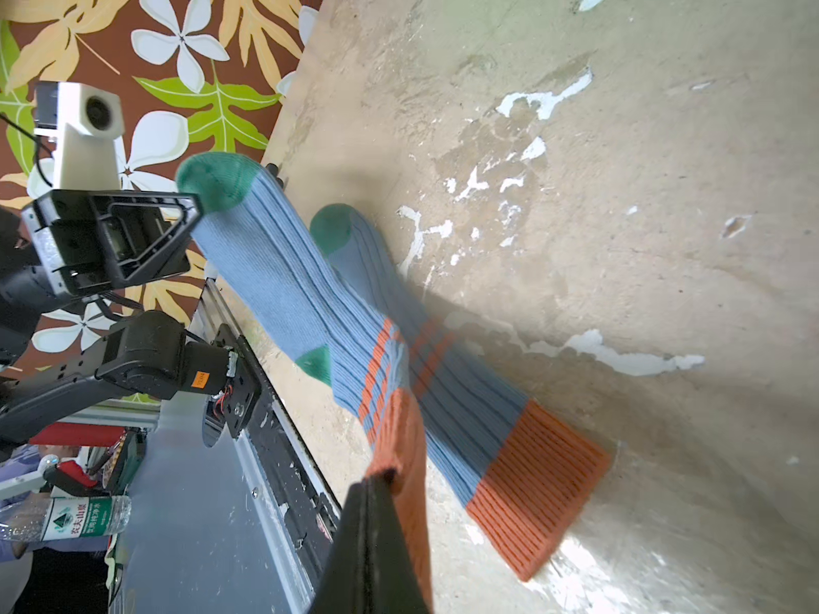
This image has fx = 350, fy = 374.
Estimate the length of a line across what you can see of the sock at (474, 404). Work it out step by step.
Physical size ≈ 29.9 cm
Edge pixels: (320, 211), (569, 523)
Apparent size = sqrt((569 - 320)^2 + (523 - 211)^2) = 399 px
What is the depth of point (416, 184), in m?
0.301
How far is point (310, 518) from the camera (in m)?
0.295
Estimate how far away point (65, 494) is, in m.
0.756
